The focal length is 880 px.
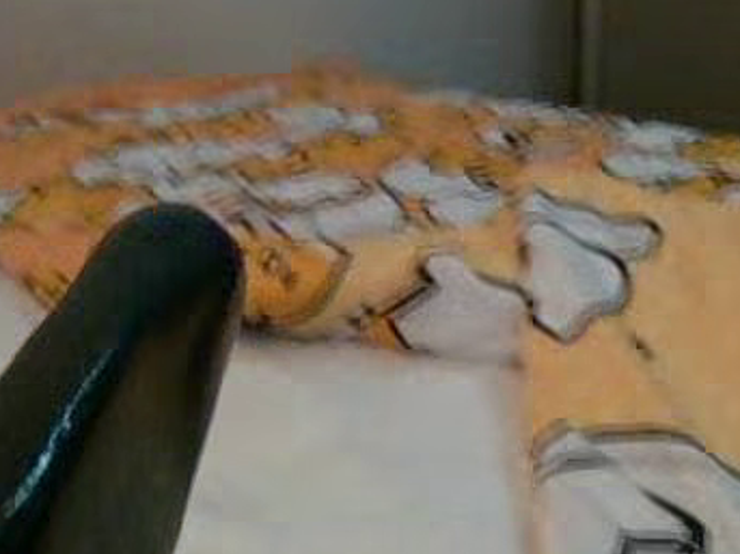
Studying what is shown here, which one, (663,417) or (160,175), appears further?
(160,175)

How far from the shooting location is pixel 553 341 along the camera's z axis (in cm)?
51.3

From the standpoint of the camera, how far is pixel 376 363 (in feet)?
1.912

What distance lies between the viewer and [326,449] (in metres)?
0.497

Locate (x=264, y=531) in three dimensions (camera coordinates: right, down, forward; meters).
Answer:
(-0.050, 0.122, 0.439)

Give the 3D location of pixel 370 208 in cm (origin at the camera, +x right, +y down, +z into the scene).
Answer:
(0.0, -6.6, 84.2)

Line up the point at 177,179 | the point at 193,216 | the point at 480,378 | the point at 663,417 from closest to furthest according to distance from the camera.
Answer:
the point at 193,216, the point at 663,417, the point at 480,378, the point at 177,179

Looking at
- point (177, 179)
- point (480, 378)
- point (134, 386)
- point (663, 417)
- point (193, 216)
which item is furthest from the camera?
point (177, 179)

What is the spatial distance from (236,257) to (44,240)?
0.737 meters

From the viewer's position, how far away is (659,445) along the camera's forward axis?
44.0 cm

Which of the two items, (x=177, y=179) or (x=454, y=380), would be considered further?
(x=177, y=179)

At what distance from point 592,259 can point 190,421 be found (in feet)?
1.674

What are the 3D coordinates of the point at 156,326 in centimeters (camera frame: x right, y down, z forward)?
(-1.9, 0.4, 8.0)

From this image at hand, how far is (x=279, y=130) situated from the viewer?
1.154 m

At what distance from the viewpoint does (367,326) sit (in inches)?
23.48

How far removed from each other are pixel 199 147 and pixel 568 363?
691mm

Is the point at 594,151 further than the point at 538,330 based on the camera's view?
Yes

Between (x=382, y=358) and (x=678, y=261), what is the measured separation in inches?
7.98

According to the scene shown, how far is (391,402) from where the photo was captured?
1.763 feet

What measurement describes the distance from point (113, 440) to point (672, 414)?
43.0 centimetres

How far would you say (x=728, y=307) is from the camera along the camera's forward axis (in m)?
0.515

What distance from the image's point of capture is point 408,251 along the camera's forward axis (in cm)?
60.9

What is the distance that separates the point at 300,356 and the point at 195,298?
510 millimetres
